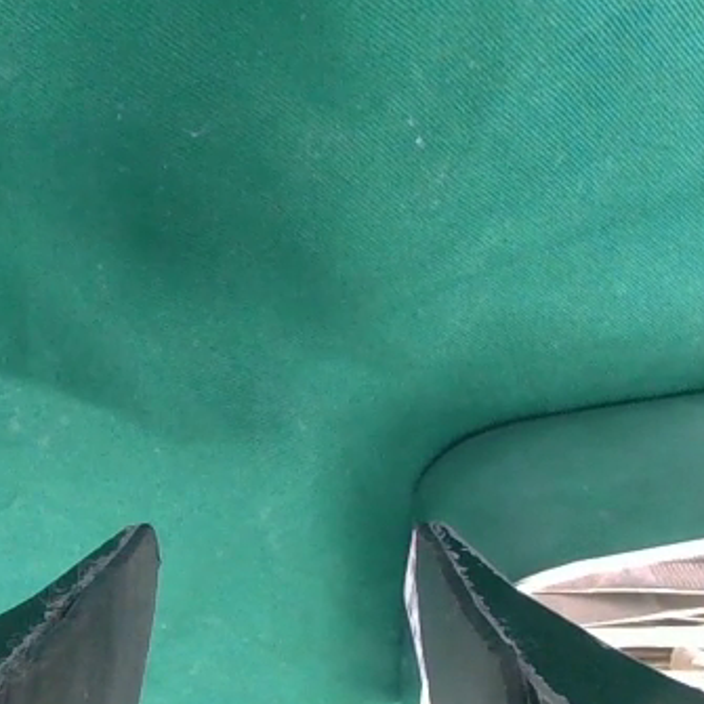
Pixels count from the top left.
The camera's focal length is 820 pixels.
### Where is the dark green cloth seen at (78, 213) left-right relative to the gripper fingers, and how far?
left by 34 millimetres

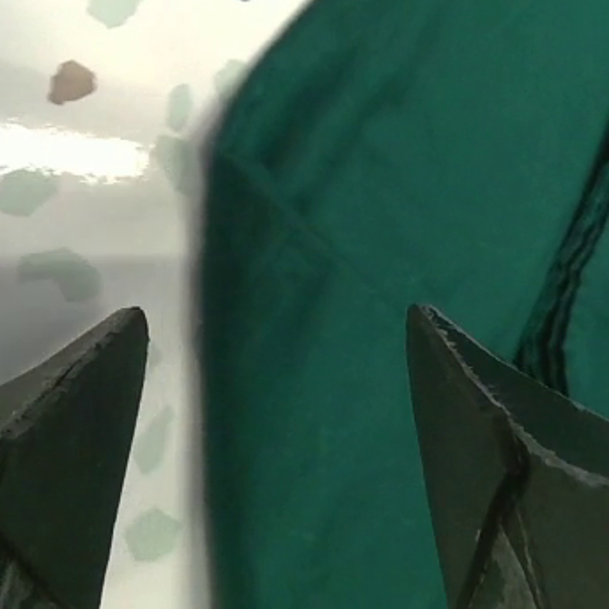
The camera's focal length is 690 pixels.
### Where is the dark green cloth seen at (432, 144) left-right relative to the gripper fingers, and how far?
right by 49 millimetres

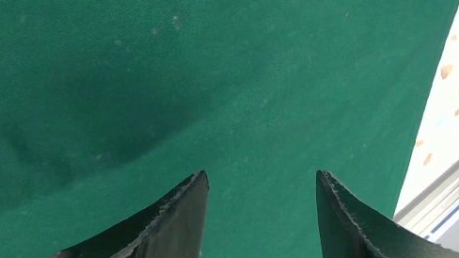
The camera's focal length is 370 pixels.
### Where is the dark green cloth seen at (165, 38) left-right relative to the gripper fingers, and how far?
left by 39 millimetres

